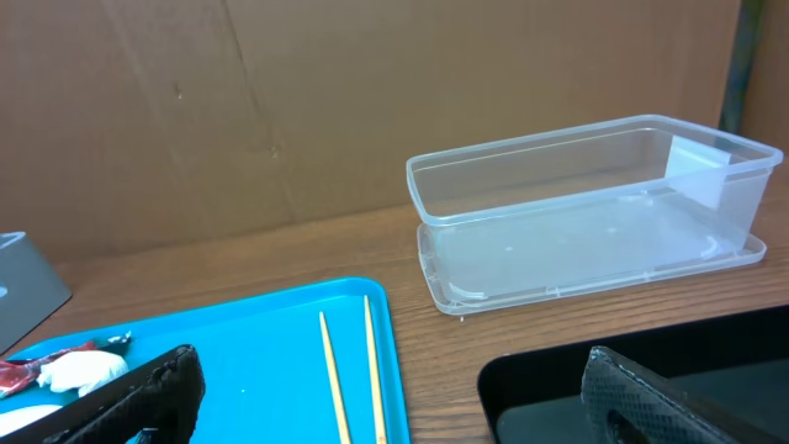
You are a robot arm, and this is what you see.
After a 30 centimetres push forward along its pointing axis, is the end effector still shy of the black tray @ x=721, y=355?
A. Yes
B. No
B
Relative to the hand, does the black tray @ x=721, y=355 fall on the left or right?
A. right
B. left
A
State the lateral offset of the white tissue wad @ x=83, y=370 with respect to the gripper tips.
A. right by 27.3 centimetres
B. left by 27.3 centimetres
B
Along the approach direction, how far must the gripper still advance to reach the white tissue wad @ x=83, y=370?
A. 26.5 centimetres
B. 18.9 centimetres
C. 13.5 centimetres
B
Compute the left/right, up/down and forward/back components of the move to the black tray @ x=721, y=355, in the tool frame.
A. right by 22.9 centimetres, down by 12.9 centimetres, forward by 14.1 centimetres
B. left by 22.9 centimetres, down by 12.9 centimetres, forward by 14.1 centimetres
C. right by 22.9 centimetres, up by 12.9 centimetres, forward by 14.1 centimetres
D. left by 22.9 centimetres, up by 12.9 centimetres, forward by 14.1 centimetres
A
